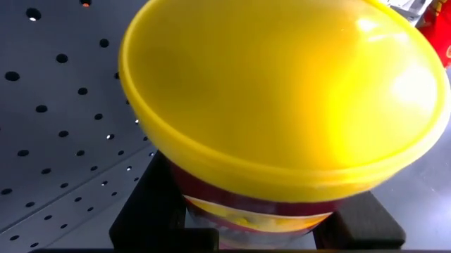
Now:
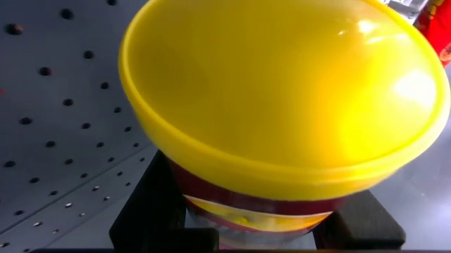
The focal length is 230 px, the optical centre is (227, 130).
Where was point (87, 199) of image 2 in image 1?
[96, 193]
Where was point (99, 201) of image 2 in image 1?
[107, 195]
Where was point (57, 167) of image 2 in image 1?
[68, 159]
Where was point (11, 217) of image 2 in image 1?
[22, 209]
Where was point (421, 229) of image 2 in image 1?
[432, 223]
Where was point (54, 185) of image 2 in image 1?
[64, 177]
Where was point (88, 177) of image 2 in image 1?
[98, 170]
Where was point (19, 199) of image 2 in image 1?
[30, 191]
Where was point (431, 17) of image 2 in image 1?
[437, 14]
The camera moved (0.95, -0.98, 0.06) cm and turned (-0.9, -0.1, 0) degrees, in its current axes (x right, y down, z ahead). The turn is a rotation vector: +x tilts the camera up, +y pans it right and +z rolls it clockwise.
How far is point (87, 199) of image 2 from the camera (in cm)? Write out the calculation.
In image 1: (96, 193)
Lens distortion: small
Without the rotation = (96, 193) rotated by (0.9, 0.1, 0) degrees = (97, 189)
Parallax in x = 97 - 87 = 10 px
Pixels from centre = 97 - 227 = -130 px
Depth = (focal length * move right - pixels from centre * move ahead) / parallax = (230 * 0.95 - (-130) * 0.06) / 10 = (218.5 - (-7.8)) / 10 = 226.3 / 10 = 22.6 cm
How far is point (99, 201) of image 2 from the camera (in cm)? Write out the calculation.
In image 1: (107, 195)
Lens distortion: small
Without the rotation = (107, 195) rotated by (0.9, 0.1, 0) degrees = (108, 191)
Parallax in y = 191 - 201 = -10 px
Pixels from centre = 191 - 130 = 61 px
Depth = (focal length * move down - pixels from centre * move ahead) / parallax = (230 * (-0.98) - 61 * 0.06) / (-10) = (-225.4 - 3.66) / (-10) = -229.06 / (-10) = 22.9 cm
